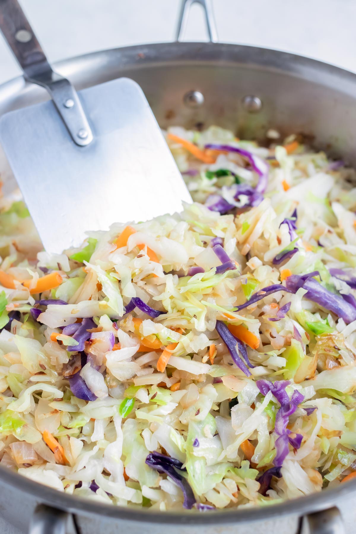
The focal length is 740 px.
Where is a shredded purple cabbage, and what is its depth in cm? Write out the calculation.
Position in the image: (283, 417)
Endpoints: (279, 381), (281, 466)
Size in pixels = sqrt((281 - 279)^2 + (466 - 381)^2) = 85 px
Real size: about 4.5 cm
Depth = focal length * real size / size in pixels = 740 * 4.5 / 85 = 39.2 cm
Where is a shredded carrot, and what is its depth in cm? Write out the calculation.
Position in the image: (192, 149)
Endpoints: (168, 133), (214, 162)
Size in pixels = sqrt((214 - 168)^2 + (162 - 133)^2) = 54 px
Real size: about 4.0 cm
Depth = focal length * real size / size in pixels = 740 * 4.0 / 54 = 54.8 cm
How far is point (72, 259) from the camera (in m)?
0.442
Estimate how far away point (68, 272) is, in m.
0.440
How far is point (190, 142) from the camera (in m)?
0.561
